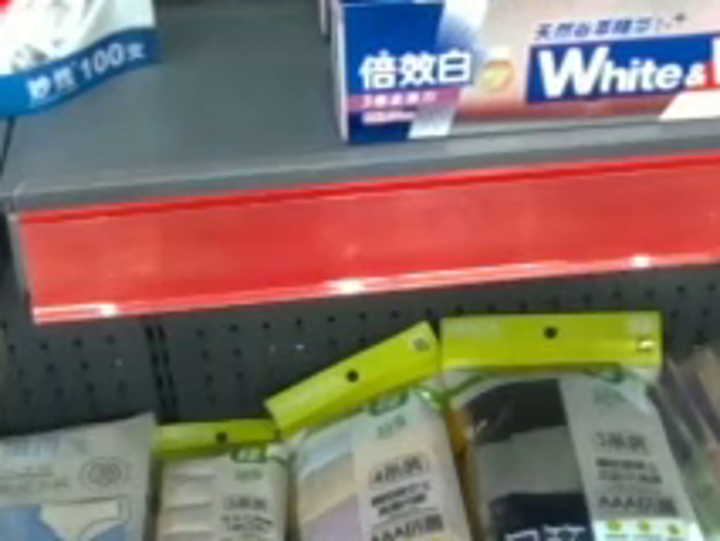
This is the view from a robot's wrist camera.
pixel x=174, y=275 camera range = 0.392m
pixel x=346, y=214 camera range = 0.392m
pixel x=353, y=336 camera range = 0.838m
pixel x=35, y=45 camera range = 0.426m
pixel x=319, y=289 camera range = 0.396m
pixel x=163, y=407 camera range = 0.849m
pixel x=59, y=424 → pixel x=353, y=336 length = 0.237m
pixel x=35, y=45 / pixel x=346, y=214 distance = 0.139m
